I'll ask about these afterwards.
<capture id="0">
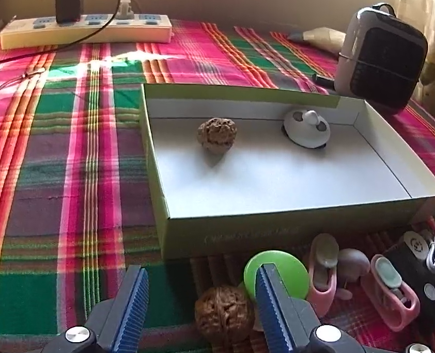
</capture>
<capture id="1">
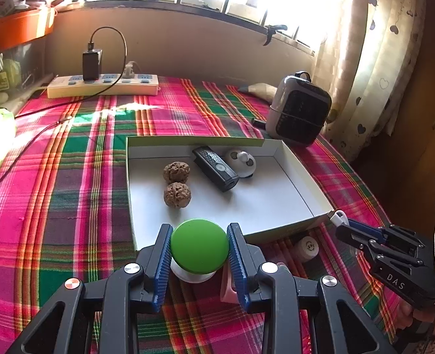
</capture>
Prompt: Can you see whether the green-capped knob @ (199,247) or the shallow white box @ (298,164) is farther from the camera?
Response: the shallow white box

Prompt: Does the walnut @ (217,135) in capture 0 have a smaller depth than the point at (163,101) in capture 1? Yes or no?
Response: yes

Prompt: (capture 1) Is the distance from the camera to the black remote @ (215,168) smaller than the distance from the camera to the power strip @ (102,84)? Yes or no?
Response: yes

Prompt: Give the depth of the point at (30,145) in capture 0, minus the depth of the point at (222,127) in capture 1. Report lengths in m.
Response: -0.145 m

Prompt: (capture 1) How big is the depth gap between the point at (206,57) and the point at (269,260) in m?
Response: 0.348 m

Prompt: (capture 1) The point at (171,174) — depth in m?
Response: 0.216 m

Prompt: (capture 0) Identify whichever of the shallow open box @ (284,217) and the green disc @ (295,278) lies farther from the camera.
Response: the shallow open box

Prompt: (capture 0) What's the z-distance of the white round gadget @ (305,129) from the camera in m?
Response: 0.282 m

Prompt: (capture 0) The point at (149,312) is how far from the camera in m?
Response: 0.150 m

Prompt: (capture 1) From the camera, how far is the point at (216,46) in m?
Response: 0.532 m

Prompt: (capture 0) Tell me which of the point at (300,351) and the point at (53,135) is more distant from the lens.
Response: the point at (53,135)

